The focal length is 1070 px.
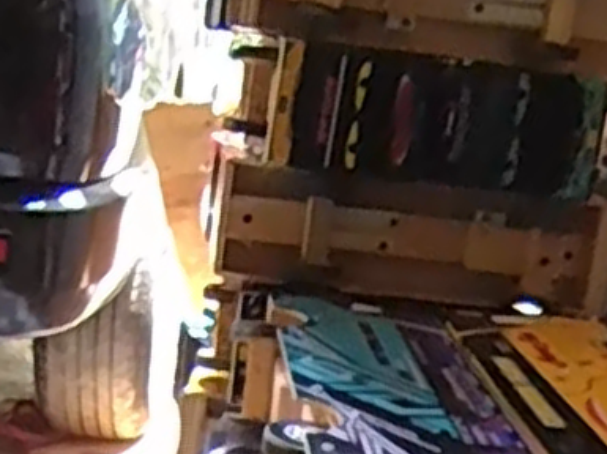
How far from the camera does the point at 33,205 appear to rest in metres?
1.30

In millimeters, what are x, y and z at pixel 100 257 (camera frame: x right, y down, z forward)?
(-279, 42, 1438)

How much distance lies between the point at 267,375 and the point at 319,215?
0.585ft

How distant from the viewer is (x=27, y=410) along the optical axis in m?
1.88

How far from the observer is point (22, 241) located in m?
1.30

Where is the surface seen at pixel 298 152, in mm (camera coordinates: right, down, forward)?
(-5, -61, 871)

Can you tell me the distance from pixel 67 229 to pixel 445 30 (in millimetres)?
639

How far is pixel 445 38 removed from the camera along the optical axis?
92.7 cm

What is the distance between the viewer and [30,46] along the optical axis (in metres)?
1.60

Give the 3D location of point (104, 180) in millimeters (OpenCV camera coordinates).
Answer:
(-274, -64, 1449)

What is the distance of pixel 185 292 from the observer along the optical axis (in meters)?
1.83

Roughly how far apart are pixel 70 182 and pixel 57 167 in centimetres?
2.8

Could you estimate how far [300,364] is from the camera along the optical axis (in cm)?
71.8

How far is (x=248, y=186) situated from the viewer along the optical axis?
955 mm

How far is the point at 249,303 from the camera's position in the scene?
3.040 ft
